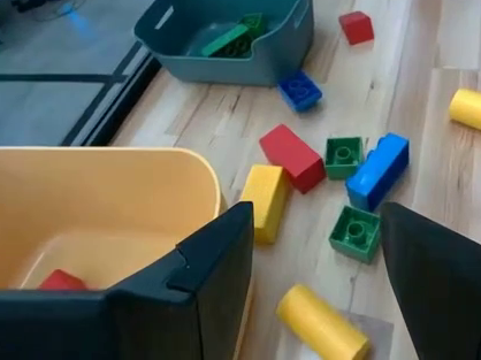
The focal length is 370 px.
1. Pulling the blue brick @ (369, 183) toward the side edge of the photo it's farthest from: left or right?
Options: right | left
left
2. If the red brick @ (288, 153) were nudged slightly to the right in the image, would the gap between it and the blue brick @ (369, 183) in the photo shrink?
Options: yes | no
yes
